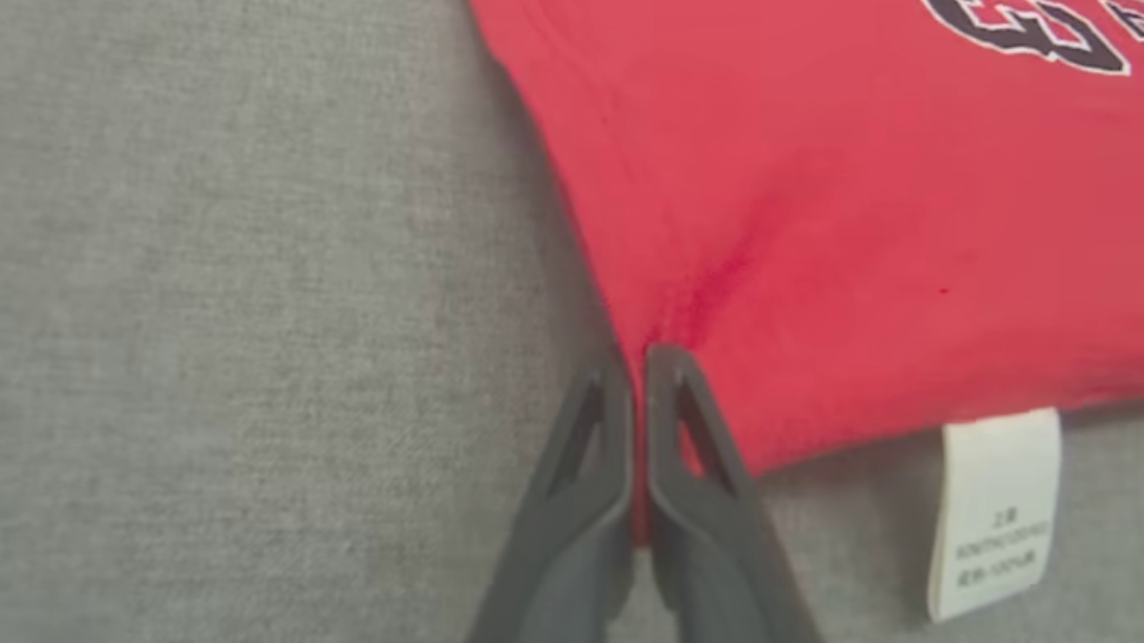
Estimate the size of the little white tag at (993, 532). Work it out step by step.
True size ≈ 2.9 cm
Edge pixels: (987, 604), (1004, 417)
Size in pixels = sqrt((1004 - 987)^2 + (604 - 417)^2) = 188 px
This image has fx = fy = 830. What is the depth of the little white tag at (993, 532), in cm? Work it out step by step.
Distance = focal length * true size / size in pixels = 830 * 2.9 / 188 = 12.8 cm
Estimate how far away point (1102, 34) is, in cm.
26.7
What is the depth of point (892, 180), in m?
0.17
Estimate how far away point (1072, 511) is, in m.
0.16
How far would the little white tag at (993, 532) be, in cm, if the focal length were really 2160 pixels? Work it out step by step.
Distance = focal length * true size / size in pixels = 2160 * 2.9 / 188 = 33.3 cm
